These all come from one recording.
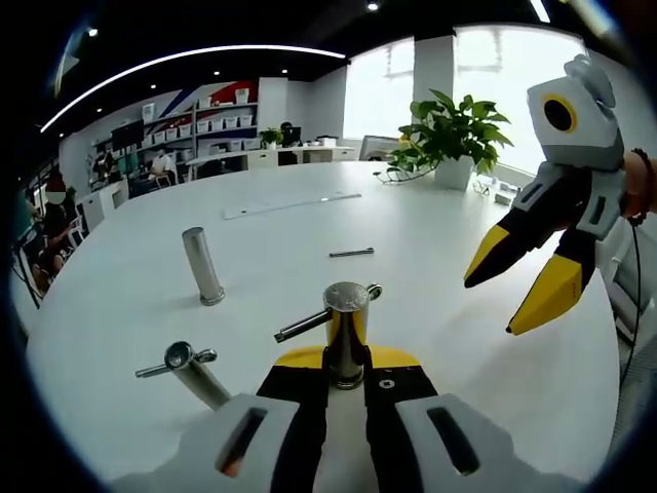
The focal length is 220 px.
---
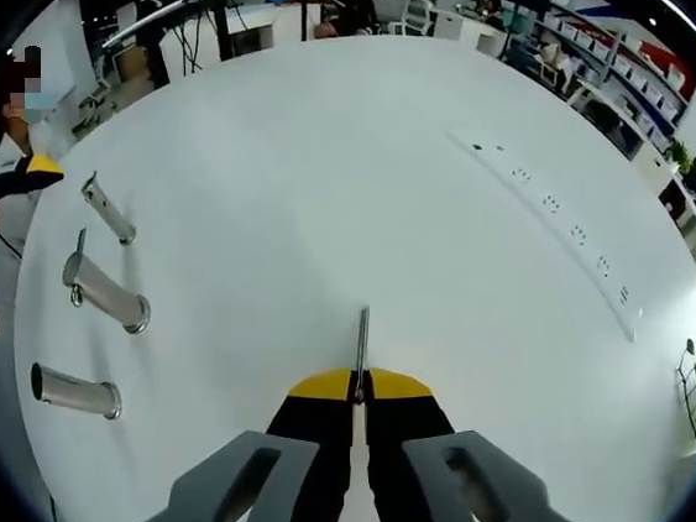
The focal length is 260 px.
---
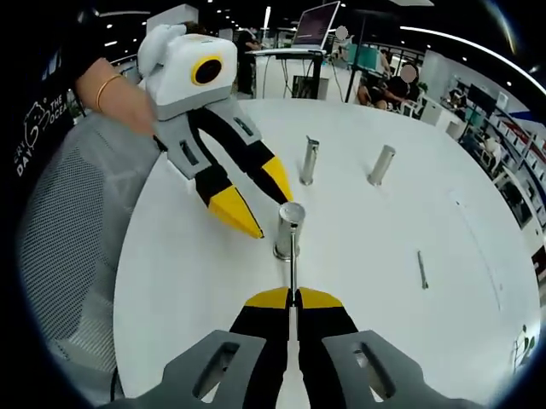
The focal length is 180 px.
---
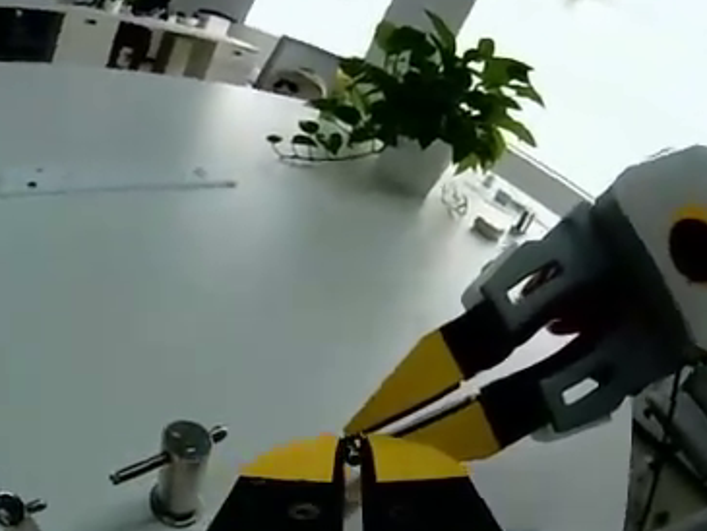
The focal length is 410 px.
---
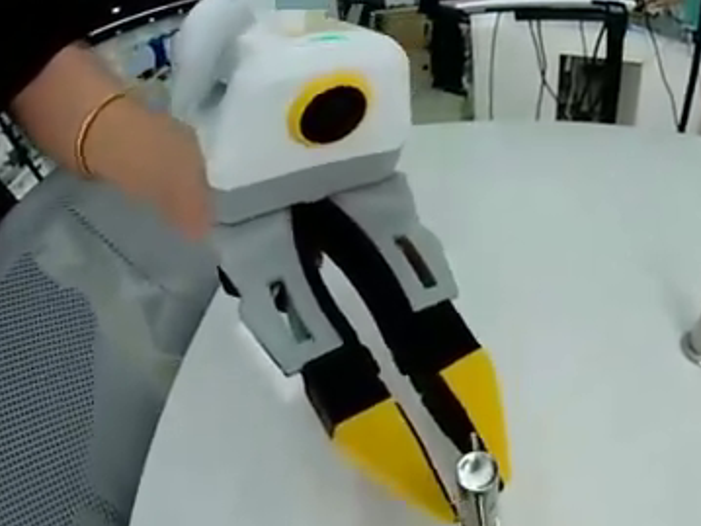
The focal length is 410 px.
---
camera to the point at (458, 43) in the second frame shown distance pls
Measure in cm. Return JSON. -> {"estimate_cm": 57.2}
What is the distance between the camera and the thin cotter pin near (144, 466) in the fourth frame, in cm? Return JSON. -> {"estimate_cm": 12.2}
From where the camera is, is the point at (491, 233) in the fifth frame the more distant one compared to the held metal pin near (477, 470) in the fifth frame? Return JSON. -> {"estimate": true}
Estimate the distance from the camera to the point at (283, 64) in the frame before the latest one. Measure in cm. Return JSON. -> {"estimate_cm": 189.1}
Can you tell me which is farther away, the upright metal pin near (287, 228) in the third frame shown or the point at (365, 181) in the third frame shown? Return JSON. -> {"estimate": "point at (365, 181) in the third frame shown"}
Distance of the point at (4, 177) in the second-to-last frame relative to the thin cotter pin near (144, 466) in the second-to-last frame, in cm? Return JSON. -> {"estimate_cm": 35.9}
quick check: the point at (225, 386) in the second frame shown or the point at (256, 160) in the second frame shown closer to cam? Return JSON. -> {"estimate": "point at (225, 386) in the second frame shown"}
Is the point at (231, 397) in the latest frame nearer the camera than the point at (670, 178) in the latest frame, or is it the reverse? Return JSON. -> {"estimate": "point at (231, 397) in the latest frame"}
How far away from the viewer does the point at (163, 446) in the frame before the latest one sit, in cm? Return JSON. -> {"estimate_cm": 12.9}
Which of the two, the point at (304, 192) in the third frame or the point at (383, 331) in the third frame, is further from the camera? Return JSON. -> {"estimate": "point at (304, 192) in the third frame"}
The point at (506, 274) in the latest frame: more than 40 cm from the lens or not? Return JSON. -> {"estimate": false}
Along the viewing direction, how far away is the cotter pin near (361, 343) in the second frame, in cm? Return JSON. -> {"estimate_cm": 13.1}
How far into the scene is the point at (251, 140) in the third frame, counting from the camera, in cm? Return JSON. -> {"estimate_cm": 15.3}
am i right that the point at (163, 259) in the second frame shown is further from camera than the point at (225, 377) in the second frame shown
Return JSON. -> {"estimate": true}
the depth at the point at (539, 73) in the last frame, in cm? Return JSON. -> {"estimate_cm": 169.6}
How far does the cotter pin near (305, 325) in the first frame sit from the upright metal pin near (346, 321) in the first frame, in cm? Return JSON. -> {"estimate_cm": 1.7}
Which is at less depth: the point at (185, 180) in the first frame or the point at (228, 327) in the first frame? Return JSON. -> {"estimate": "point at (228, 327) in the first frame"}
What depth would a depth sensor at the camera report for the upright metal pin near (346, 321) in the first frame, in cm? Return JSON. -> {"estimate_cm": 8.9}
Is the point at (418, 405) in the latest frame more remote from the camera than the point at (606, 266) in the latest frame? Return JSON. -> {"estimate": false}
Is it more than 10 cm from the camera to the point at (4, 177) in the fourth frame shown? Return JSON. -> {"estimate": true}
